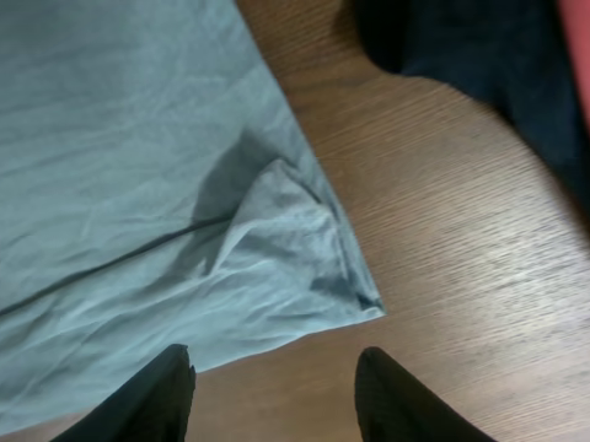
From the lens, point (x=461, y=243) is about 249 mm away.
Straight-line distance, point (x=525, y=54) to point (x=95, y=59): 220 mm.
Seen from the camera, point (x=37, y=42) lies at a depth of 213 mm.
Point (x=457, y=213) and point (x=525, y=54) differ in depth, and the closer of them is point (x=525, y=54).
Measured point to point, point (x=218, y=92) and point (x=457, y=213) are 157 mm apart.
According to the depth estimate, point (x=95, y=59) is 215 mm from the camera.
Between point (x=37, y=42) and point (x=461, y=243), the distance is 273 mm.
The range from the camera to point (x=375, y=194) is 240 mm.
